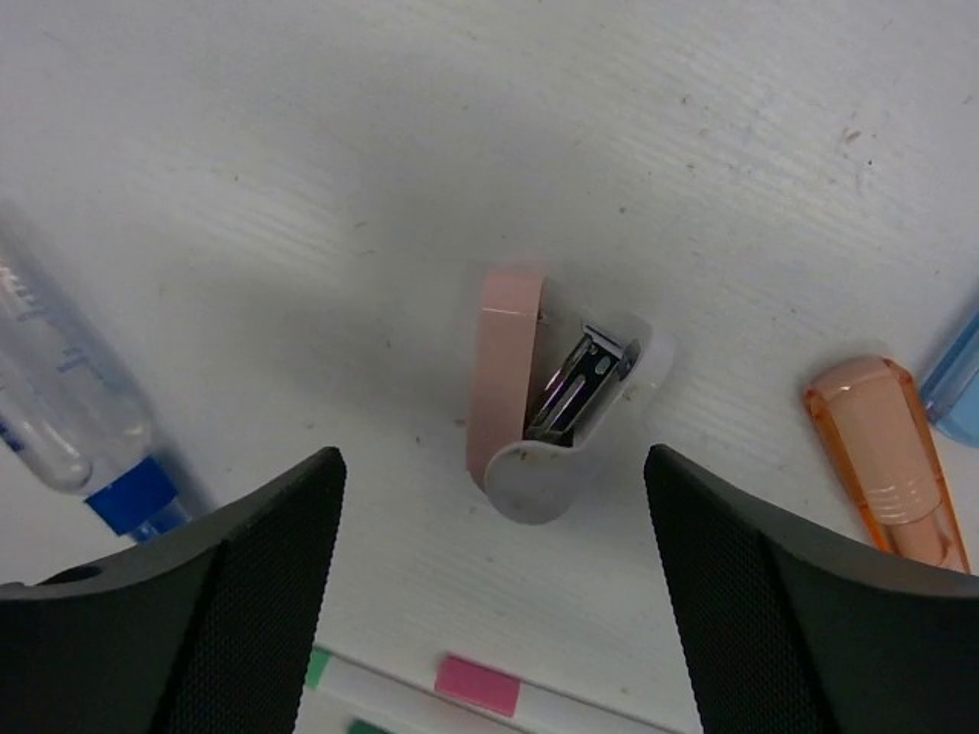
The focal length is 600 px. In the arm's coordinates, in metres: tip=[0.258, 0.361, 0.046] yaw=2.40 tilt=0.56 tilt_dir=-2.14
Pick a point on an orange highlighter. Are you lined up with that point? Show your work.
Orange highlighter: at (865, 409)
Spot straight below the gripper: (502, 424)
Gap right in the image: about 0.099 m
Gap up in the image: about 0.003 m
Image right, in the arm's axes = (cos(yaw), sin(yaw)) = (cos(2.40), sin(2.40)) = (-0.737, 0.675)
Image up, in the arm's axes = (-sin(yaw), cos(yaw)) = (-0.675, -0.737)
Move = gap right * image right + gap up * image up = 0.099 * (-0.737, 0.675) + 0.003 * (-0.675, -0.737) = (-0.075, 0.065) m
New position = tip + move = (0.258, 0.361) + (-0.075, 0.065) = (0.183, 0.426) m
Length of the move = sqrt((-0.075)^2 + 0.065^2) = 0.099 m
Lined up (within 0.02 m)? 0.099 >= 0.02, so no
